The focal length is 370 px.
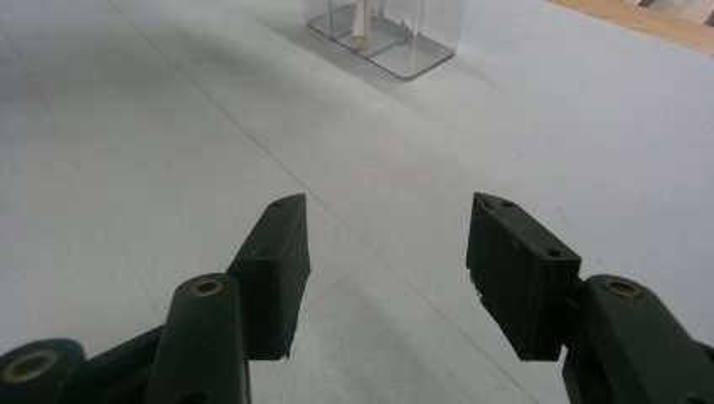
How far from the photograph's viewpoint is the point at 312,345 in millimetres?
150

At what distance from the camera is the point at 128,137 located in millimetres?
236

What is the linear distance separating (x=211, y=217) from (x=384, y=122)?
12.0cm

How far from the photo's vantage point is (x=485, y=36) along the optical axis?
0.300 metres

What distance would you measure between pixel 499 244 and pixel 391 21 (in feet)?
0.668

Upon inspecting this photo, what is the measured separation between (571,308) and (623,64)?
28.1cm

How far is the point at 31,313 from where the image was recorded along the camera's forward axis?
163mm

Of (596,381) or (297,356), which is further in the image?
(297,356)

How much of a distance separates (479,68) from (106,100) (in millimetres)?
273

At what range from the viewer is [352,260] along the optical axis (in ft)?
0.572

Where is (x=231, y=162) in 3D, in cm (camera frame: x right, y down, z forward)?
(-7.4, -2.3, 21.8)

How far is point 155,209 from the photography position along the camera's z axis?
198 mm

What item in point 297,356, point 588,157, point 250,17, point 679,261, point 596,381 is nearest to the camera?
point 596,381

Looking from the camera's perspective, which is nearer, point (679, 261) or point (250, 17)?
point (679, 261)

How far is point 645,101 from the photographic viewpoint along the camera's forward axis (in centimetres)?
24.1

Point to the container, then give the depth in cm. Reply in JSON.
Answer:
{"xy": [396, 29], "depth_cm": 24.2}

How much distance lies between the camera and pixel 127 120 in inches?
9.71

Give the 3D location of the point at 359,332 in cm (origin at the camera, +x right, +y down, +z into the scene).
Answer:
(0.1, 5.5, 15.3)
